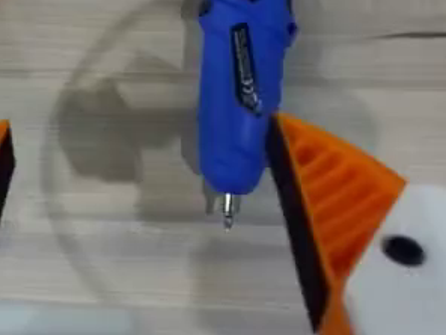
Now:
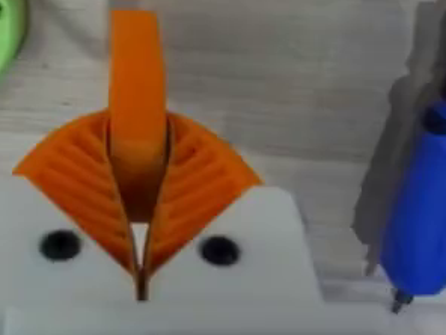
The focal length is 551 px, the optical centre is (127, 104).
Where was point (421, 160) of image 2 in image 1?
[203, 47]
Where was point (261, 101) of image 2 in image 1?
[78, 28]
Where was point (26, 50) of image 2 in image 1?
out of view
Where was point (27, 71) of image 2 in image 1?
out of view
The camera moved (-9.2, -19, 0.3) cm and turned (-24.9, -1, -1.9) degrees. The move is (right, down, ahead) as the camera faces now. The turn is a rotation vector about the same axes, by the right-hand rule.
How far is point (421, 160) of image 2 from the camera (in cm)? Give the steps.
Same point in image 1: (203, 47)
Lens distortion: small
Without the rotation = (203, 47) rotated by (24.9, 1, 1.9) degrees = (232, -222)
Parallax in y = -222 - 160 = -382 px
Pixels from centre = -222 - 104 = -326 px
Depth = (focal length * move down - pixels from centre * move ahead) / parallax = (551 * (-19) - (-326) * 0.3) / (-382) = (-10469 - (-97.8)) / (-382) = -10371.2 / (-382) = 27.1 cm
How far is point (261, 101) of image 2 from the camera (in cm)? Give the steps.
Same point in image 1: (78, 28)
Lens distortion: small
Without the rotation = (78, 28) rotated by (24.9, 1, 1.9) degrees = (87, -252)
Parallax in y = -252 - 101 = -353 px
Pixels from centre = -252 - 104 = -356 px
Depth = (focal length * move down - pixels from centre * move ahead) / parallax = (551 * (-19) - (-356) * 0.3) / (-353) = (-10469 - (-106.8)) / (-353) = -10362.2 / (-353) = 29.4 cm
